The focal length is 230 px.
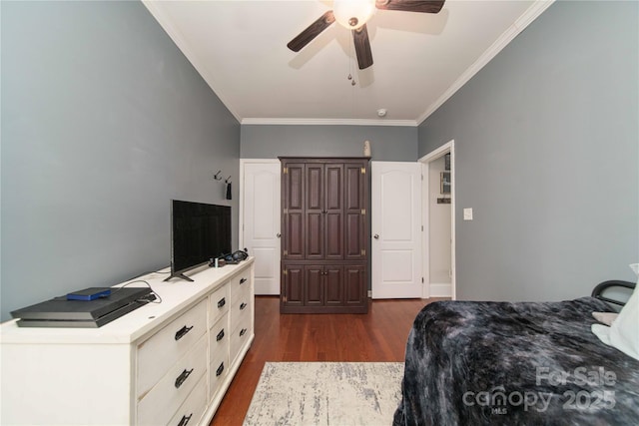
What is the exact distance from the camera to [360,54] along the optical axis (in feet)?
5.36

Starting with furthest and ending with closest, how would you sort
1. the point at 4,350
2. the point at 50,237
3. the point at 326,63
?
the point at 326,63, the point at 50,237, the point at 4,350

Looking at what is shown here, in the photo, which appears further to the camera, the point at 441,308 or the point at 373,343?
the point at 373,343

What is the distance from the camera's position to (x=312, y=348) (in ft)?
7.25

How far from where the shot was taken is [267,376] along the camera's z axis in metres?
1.81

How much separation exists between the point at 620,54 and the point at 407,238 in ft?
8.80

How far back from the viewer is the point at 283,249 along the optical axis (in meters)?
3.08

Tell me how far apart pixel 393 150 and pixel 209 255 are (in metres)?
3.09

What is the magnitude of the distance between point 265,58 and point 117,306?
230 centimetres

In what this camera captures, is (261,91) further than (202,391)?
Yes

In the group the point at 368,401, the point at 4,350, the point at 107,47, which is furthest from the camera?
the point at 368,401

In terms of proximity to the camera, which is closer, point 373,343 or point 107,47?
point 107,47

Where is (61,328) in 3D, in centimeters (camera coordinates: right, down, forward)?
(-89, 40, 79)

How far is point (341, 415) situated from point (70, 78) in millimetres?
2374

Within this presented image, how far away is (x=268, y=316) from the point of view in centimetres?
294

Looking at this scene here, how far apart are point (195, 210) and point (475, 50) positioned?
2.76m

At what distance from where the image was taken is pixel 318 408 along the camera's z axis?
151 cm

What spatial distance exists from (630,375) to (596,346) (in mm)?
179

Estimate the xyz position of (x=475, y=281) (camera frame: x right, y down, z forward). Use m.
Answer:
(1.57, 0.69, 2.29)

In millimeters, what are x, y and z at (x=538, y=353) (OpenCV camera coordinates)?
(773, 496, 805)

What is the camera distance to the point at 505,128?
1896 millimetres

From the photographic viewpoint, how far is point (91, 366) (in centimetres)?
77

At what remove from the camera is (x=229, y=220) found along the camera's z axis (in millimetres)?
2217
